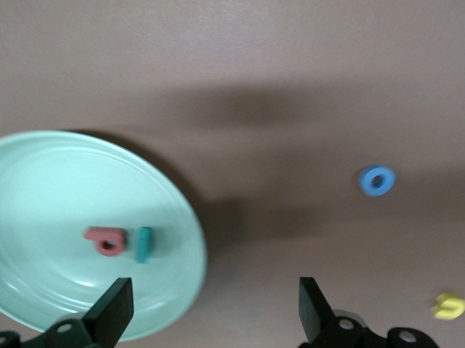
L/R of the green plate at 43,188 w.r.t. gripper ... Left
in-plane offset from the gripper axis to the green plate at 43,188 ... Left by 14.1 cm, up by 4.8 cm
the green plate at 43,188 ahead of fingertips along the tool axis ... 6.0 cm
